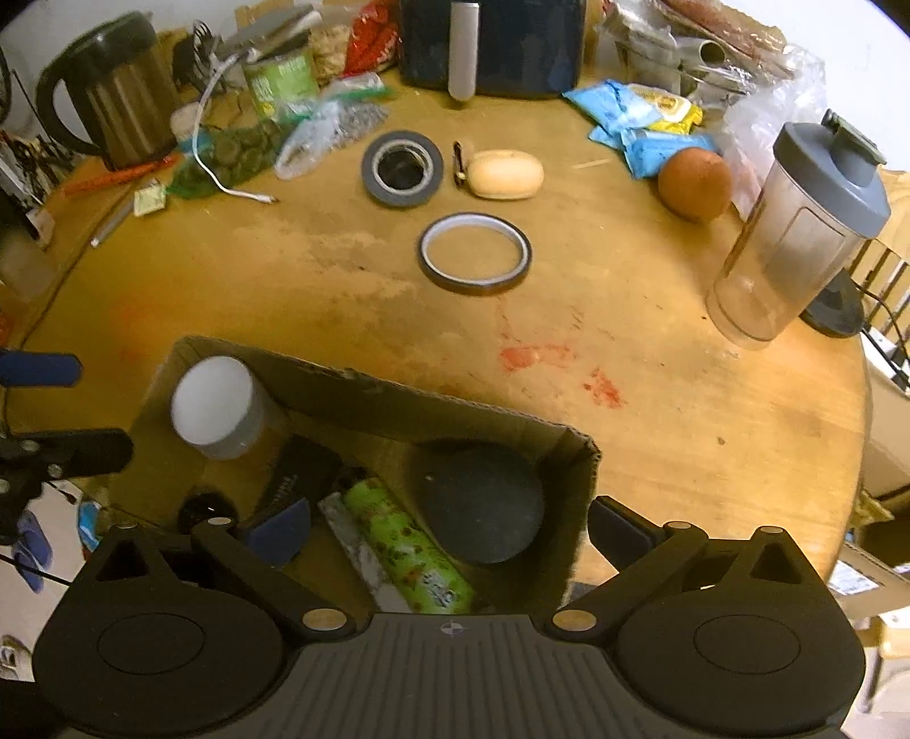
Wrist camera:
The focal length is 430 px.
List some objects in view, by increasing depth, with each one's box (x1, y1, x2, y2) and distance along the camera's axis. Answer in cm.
black round lid: [421, 444, 544, 564]; 19.8 cm
white cylindrical container: [171, 356, 284, 460]; 20.1 cm
green patterned cylinder: [343, 477, 475, 615]; 20.3 cm
cardboard box: [110, 337, 599, 621]; 24.5 cm
gray tape roll: [417, 213, 532, 295]; 30.7 cm
brown round fruit: [657, 147, 733, 223]; 31.7 cm
thin black tape roll: [361, 130, 444, 208]; 34.2 cm
blue snack packet: [621, 130, 719, 179]; 37.2 cm
blue snack packet: [563, 80, 663, 134]; 41.5 cm

